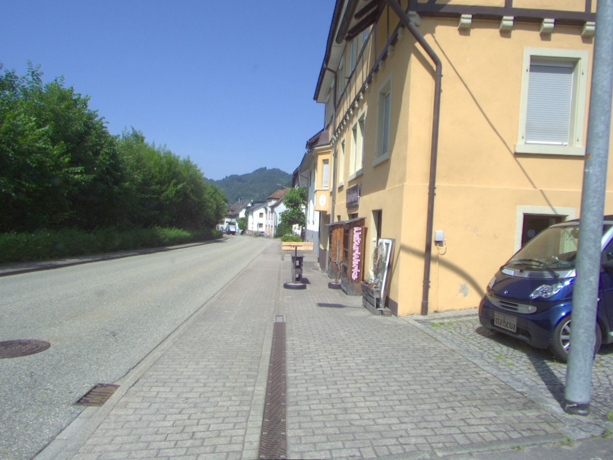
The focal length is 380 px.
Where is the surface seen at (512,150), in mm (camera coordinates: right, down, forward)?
(3707, -1376, 7006)

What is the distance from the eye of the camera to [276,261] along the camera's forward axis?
21871 mm

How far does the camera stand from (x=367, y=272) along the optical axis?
9.51 meters

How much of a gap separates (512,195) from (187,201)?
134ft

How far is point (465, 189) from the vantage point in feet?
22.8

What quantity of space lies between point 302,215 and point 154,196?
15310 mm

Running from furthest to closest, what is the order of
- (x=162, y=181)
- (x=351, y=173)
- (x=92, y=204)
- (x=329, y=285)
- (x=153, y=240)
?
(x=162, y=181) → (x=153, y=240) → (x=92, y=204) → (x=351, y=173) → (x=329, y=285)

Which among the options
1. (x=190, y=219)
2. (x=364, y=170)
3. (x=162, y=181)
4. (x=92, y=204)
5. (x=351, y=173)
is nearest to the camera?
(x=364, y=170)

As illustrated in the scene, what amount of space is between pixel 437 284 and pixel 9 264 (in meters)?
14.7

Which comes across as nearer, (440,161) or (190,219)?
(440,161)

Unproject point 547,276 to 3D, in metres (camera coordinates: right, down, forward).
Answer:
(2.82, 0.53, 4.55)

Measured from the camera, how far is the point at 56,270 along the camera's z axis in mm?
13034

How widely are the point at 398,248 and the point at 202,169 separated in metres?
43.0

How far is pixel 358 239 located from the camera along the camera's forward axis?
31.2ft

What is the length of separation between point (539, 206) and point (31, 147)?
18.1 meters

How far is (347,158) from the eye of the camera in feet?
44.6

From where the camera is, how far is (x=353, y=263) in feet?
31.0

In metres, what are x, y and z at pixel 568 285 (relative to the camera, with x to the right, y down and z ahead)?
(2.90, 0.59, 4.30)

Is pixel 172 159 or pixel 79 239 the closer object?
pixel 79 239

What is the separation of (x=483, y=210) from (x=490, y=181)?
1.70 feet

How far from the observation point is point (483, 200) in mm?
6974

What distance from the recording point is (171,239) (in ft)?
109

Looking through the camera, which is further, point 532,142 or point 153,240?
point 153,240
